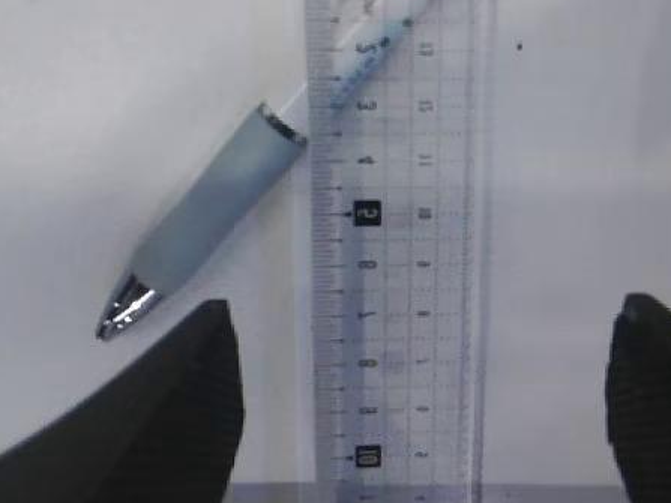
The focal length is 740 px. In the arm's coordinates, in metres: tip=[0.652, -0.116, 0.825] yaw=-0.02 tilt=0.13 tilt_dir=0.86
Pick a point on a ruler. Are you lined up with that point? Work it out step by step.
Ruler: pixel (397, 222)
Where the gripper would land: (411, 258)
Offset right in the image ~ -0.002 m
Offset up in the image ~ 0.008 m
Image right, in the arm's axes = (cos(yaw), sin(yaw)) = (cos(-0.02), sin(-0.02)) = (1.000, -0.020)
Image up, in the arm's axes = (-sin(yaw), cos(yaw)) = (0.020, 1.000)
Move = offset right * image right + offset up * image up = -0.002 * (1.000, -0.020) + 0.008 * (0.020, 1.000) = (-0.002, 0.008) m
Goal = tip + move = (0.652, -0.116) + (-0.002, 0.008) = (0.650, -0.108) m
Distance to move = sqrt((-0.002)**2 + 0.008**2) = 0.008 m
Lined up (within 0.02 m)? 0.008 < 0.02, so yes
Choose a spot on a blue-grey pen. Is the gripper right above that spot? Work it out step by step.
Blue-grey pen: pixel (225, 198)
Where the gripper would land: (411, 258)
Offset right in the image ~ -0.033 m
Offset up in the image ~ 0.013 m
Image right, in the arm's axes = (cos(yaw), sin(yaw)) = (cos(-0.02), sin(-0.02)) = (1.000, -0.020)
Image up, in the arm's axes = (-sin(yaw), cos(yaw)) = (0.020, 1.000)
Move = offset right * image right + offset up * image up = -0.033 * (1.000, -0.020) + 0.013 * (0.020, 1.000) = (-0.033, 0.014) m
Goal = tip + move = (0.652, -0.116) + (-0.033, 0.014) = (0.619, -0.102) m
Distance to move = sqrt((-0.033)**2 + 0.014**2) = 0.036 m
Lined up (within 0.02 m)? 0.036 >= 0.02, so no
